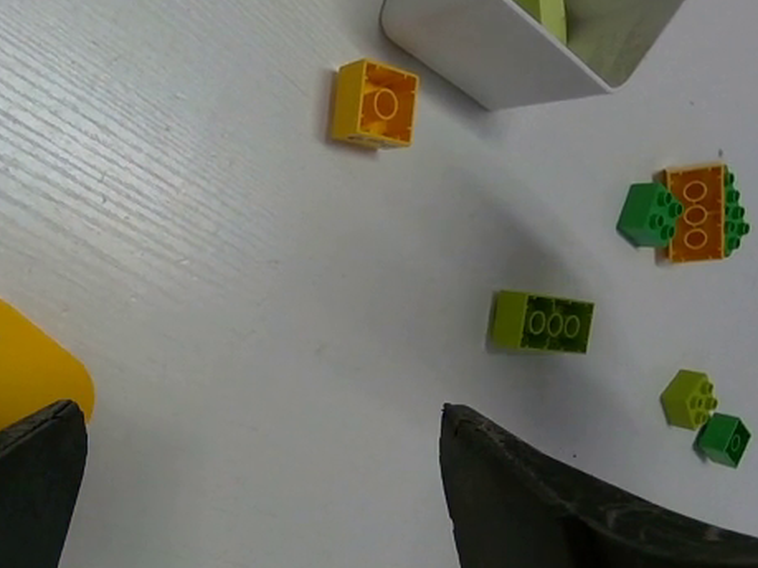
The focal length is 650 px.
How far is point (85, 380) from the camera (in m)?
0.225
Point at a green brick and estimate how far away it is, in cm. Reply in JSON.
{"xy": [544, 322], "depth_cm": 36.8}
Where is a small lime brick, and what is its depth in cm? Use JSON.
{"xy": [689, 400], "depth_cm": 47.3}
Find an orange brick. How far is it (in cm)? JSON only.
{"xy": [697, 185], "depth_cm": 43.0}
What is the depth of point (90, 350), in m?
0.256
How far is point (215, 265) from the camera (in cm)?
27.9
